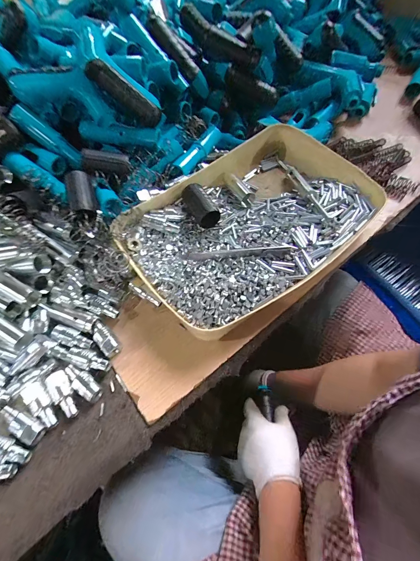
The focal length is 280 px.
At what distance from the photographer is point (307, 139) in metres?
0.434

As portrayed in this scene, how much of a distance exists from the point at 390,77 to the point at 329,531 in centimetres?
79.5

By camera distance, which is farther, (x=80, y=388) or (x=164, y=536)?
(x=164, y=536)

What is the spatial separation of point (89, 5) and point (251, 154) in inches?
17.58

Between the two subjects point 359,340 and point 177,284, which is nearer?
point 177,284

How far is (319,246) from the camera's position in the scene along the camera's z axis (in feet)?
1.150

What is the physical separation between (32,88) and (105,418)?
1.454ft

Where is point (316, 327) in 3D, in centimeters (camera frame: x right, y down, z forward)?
(19.6, 8.6, 50.5)

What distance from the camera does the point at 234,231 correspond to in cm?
38.3

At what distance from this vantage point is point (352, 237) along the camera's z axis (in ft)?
1.186

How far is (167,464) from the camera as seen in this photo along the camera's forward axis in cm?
42.2

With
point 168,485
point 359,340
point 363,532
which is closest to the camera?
point 363,532

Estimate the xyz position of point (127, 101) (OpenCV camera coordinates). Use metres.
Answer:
(-0.115, -0.247, 0.383)

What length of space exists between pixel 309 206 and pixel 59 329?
378 mm

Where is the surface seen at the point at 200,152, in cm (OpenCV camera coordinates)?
(-1.5, -20.5, 44.3)

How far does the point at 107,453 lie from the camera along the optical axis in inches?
11.37

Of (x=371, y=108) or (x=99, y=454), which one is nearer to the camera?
(x=99, y=454)

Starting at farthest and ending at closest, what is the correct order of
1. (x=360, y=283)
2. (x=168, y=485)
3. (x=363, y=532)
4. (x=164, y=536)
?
1. (x=360, y=283)
2. (x=168, y=485)
3. (x=164, y=536)
4. (x=363, y=532)

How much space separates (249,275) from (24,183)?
330 millimetres

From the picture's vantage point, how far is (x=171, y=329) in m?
0.345

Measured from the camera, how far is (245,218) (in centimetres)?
40.2

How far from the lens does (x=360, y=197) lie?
392 mm

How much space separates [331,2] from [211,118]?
430 mm
